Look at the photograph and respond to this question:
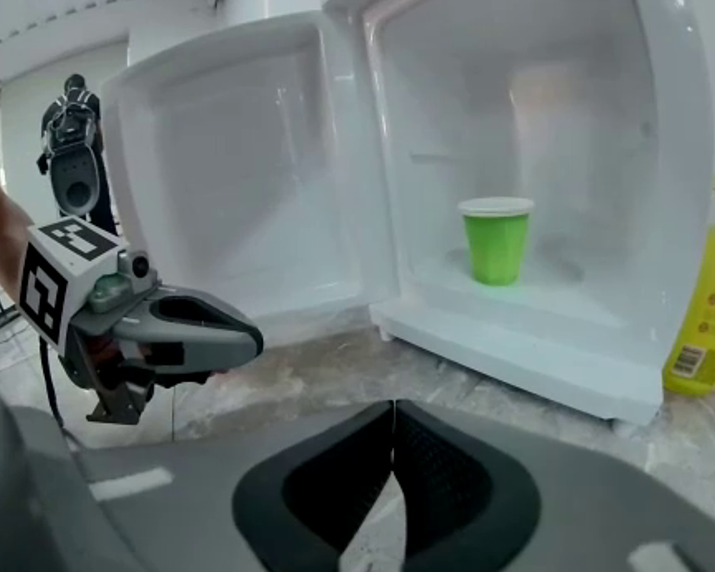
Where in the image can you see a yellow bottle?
(710, 303)

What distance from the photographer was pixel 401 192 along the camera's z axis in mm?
261

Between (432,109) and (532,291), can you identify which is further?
(432,109)

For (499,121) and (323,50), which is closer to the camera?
(323,50)

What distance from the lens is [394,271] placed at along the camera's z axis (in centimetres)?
29.5

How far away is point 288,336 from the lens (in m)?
0.358

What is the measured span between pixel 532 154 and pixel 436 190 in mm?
137

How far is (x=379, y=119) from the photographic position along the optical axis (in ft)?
0.766

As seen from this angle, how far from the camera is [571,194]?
22.4cm

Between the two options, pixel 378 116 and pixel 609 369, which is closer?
pixel 609 369

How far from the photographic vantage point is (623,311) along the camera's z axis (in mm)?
136

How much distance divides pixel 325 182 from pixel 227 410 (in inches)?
10.96

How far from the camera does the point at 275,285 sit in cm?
31.8

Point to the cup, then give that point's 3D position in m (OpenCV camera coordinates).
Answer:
(495,238), at (0.125, -0.043, 0.203)

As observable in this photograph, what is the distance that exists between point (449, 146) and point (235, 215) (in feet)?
0.922

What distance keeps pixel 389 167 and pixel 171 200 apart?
267 mm

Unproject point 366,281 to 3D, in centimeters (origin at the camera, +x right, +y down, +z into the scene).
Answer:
(1.1, -0.5, 30.0)

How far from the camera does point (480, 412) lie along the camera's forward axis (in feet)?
0.624

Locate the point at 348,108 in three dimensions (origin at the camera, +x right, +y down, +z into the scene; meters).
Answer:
(-0.014, -0.185, 0.229)
